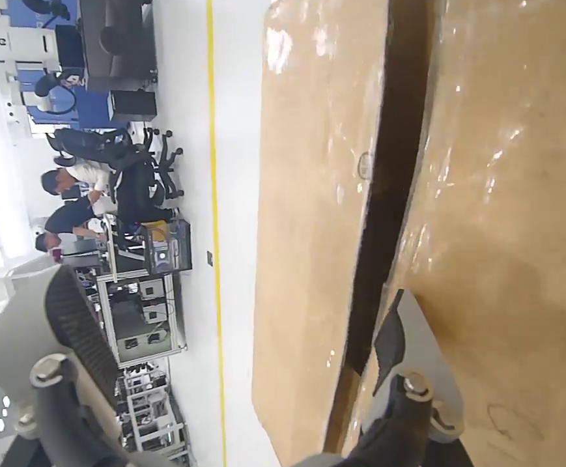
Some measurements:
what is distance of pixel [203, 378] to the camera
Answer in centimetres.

approximately 313.2 centimetres

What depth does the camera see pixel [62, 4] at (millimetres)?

approximately 2770 millimetres

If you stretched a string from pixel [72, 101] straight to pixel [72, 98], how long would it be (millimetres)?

approximately 34 millimetres

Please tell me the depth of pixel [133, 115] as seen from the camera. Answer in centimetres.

approximately 329.0 centimetres

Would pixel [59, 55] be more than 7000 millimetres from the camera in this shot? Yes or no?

no

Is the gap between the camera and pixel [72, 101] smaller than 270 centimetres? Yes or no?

no

